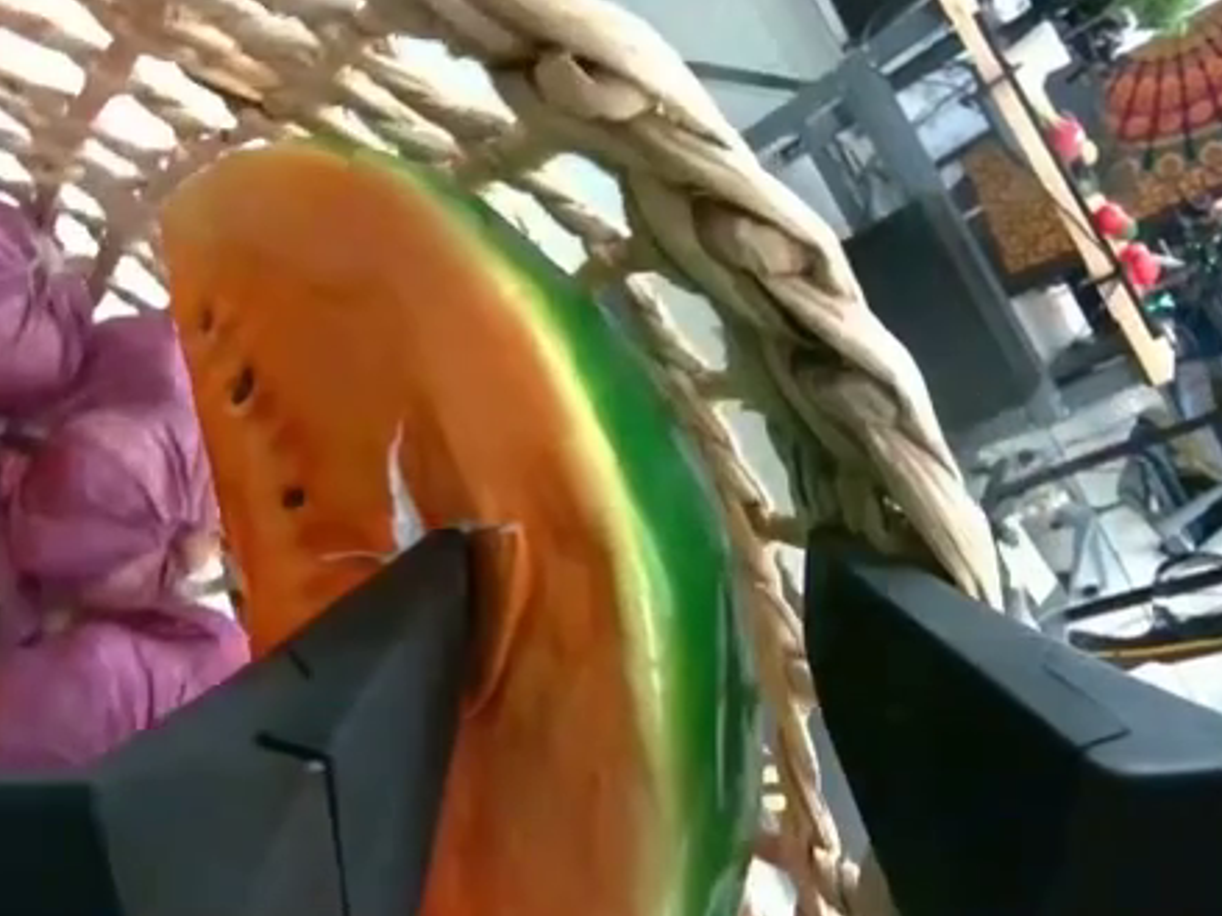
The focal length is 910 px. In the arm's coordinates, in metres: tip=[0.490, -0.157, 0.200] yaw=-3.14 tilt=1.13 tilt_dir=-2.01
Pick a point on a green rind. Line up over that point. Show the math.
Green rind: at (713, 658)
Where the gripper would land: (653, 582)
Gap right in the image ≈ 0.003 m
Gap up in the image ≈ -0.010 m
Image right, in the arm's axes = (cos(yaw), sin(yaw)) = (cos(-3.14), sin(-3.14)) = (-1.000, -0.002)
Image up, in the arm's axes = (-sin(yaw), cos(yaw)) = (0.002, -1.000)
Move = gap right · image right + gap up · image up = 0.003 · (-1.000, -0.002) + (-0.010) · (0.002, -1.000) = (-0.003, 0.010) m
New position = tip + move = (0.490, -0.157) + (-0.003, 0.010) = (0.487, -0.147) m
Length of the move = √((-0.003)² + 0.010²) = 0.010 m
Already lined up (within 0.02 m)? 0.010 < 0.02, so yes
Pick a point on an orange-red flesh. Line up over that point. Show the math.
Orange-red flesh: at (566, 597)
Where the gripper would land: (653, 582)
Gap right in the image ≈ -0.015 m
Gap up in the image ≈ -0.007 m
Image right, in the arm's axes = (cos(yaw), sin(yaw)) = (cos(-3.14), sin(-3.14)) = (-1.000, -0.002)
Image up, in the arm's axes = (-sin(yaw), cos(yaw)) = (0.002, -1.000)
Move = gap right · image right + gap up · image up = -0.015 · (-1.000, -0.002) + (-0.007) · (0.002, -1.000) = (0.015, 0.007) m
New position = tip + move = (0.490, -0.157) + (0.015, 0.007) = (0.505, -0.150) m
Length of the move = √(0.015² + 0.007²) = 0.017 m
Already lined up (within 0.02 m)? 0.017 < 0.02, so yes
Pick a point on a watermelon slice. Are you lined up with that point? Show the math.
Watermelon slice: at (441, 377)
Where the gripper would land: (653, 582)
Gap right in the image ≈ -0.030 m
Gap up in the image ≈ 0.018 m
Image right, in the arm's axes = (cos(yaw), sin(yaw)) = (cos(-3.14), sin(-3.14)) = (-1.000, -0.002)
Image up, in the arm's axes = (-sin(yaw), cos(yaw)) = (0.002, -1.000)
Move = gap right · image right + gap up · image up = -0.030 · (-1.000, -0.002) + 0.018 · (0.002, -1.000) = (0.030, -0.018) m
New position = tip + move = (0.490, -0.157) + (0.030, -0.018) = (0.520, -0.175) m
Length of the move = √(0.030² + (-0.018)²) = 0.035 m
Lined up (within 0.02 m)? 0.035 ≥ 0.02, so no
